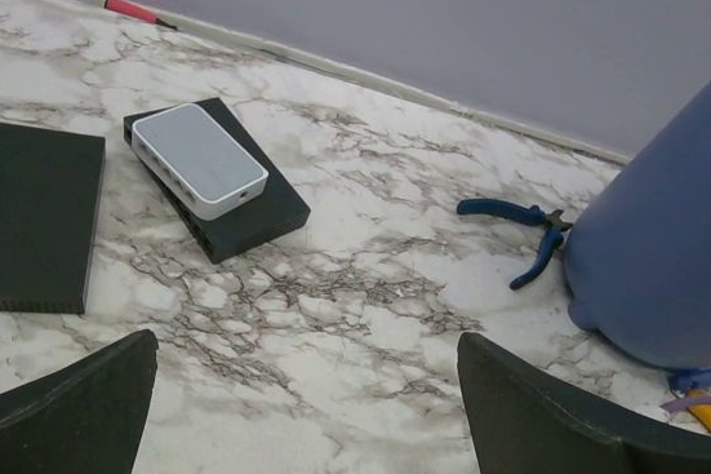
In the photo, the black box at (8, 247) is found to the left of the gripper.
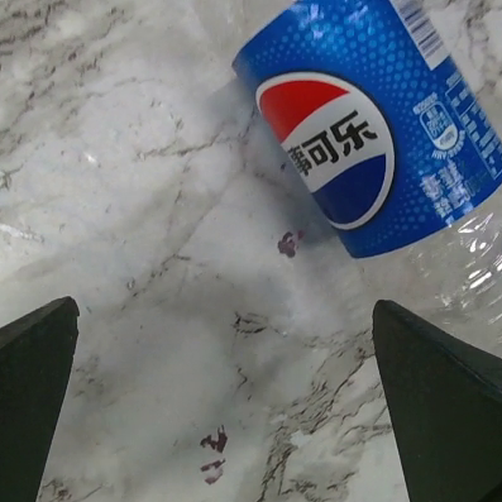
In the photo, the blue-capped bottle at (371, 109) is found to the right of the gripper.
